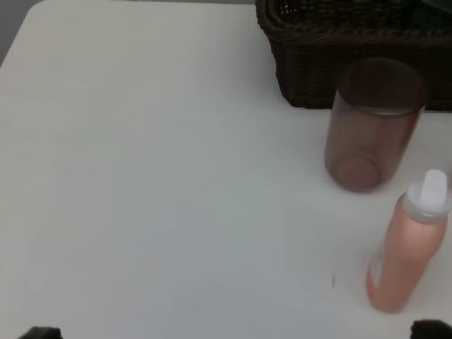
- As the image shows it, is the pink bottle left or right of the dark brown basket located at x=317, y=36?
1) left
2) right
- 2)
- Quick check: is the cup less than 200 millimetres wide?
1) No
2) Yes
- 2)
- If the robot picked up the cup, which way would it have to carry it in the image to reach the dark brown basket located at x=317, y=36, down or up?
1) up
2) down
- 1)
